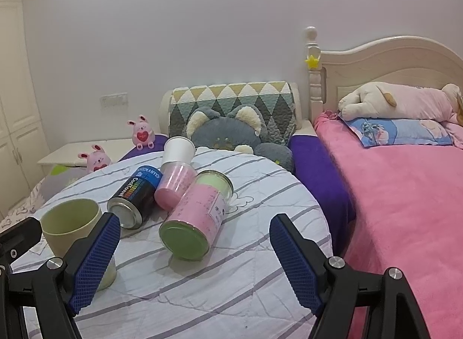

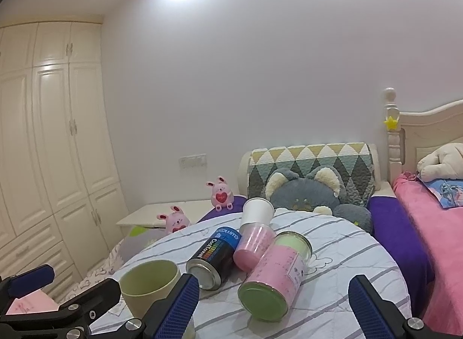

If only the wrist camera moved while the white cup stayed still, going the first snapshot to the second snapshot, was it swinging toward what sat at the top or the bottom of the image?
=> The top
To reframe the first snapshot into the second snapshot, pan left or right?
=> Left
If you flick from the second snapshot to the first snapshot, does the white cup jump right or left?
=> Left
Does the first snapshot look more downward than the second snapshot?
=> Yes
